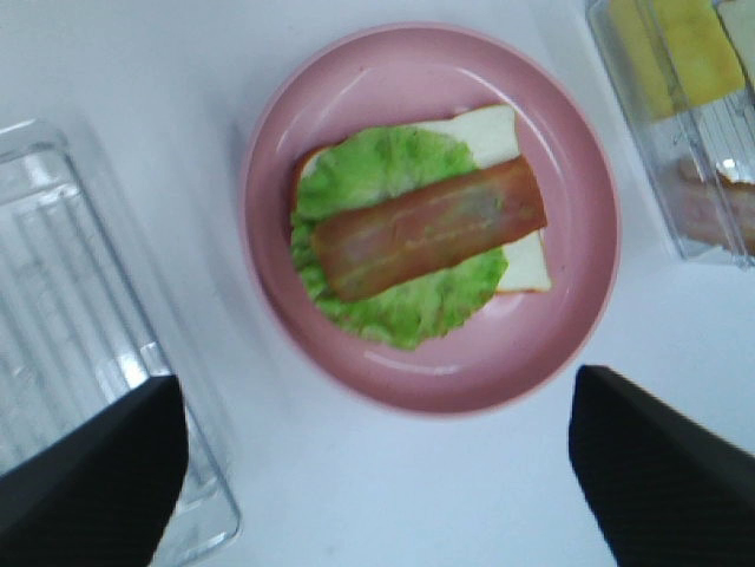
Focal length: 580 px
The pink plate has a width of 0.20 m.
